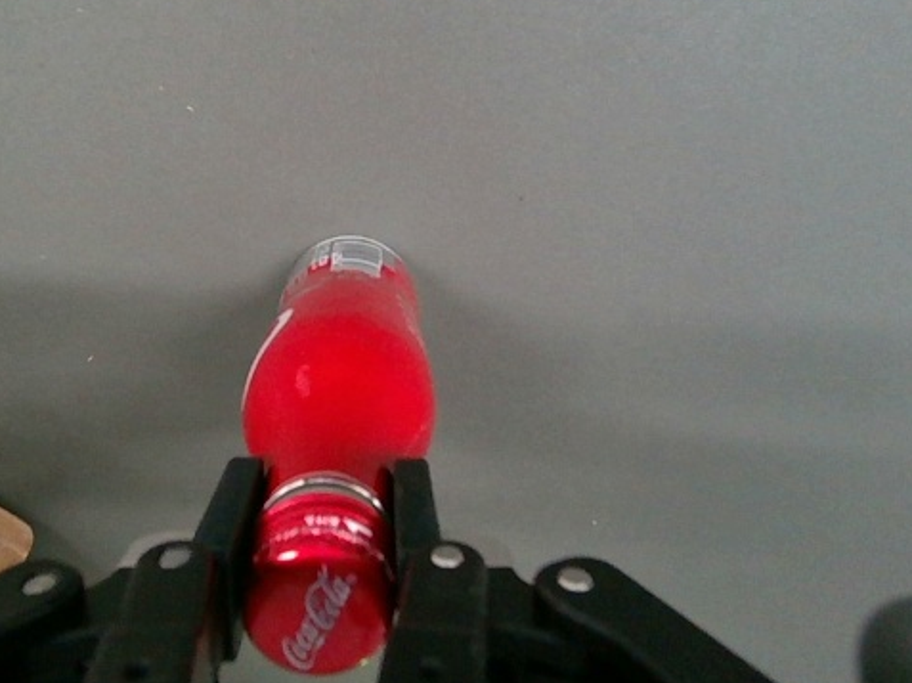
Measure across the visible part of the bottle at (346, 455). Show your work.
Real span ≈ 3.7 cm
Edge pixels: (253, 455), (423, 455)
Span in pixels = 423 − 253 = 170 px
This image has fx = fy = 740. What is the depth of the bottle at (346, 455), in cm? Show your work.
Depth = focal length × real span ÷ span in pixels = 740 × 3.7 ÷ 170 = 16.1 cm
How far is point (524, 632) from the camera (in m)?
0.098
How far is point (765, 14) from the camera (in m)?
0.280
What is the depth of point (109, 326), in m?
0.305
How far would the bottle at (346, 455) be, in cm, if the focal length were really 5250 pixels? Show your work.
Depth = focal length × real span ÷ span in pixels = 5250 × 3.7 ÷ 170 = 114.3 cm
